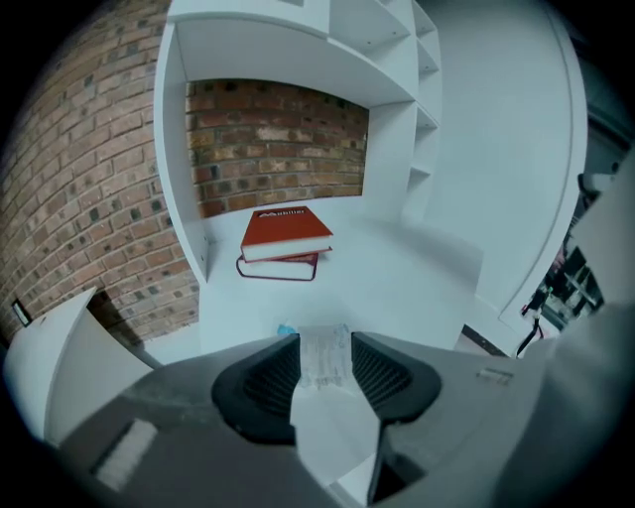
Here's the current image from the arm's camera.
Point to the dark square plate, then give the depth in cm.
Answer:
not in this picture
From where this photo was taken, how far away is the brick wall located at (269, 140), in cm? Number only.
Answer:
44.3
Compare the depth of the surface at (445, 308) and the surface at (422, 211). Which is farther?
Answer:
surface at (422, 211)
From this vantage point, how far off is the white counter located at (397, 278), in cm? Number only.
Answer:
31.4
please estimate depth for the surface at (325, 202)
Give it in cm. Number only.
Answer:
62.8
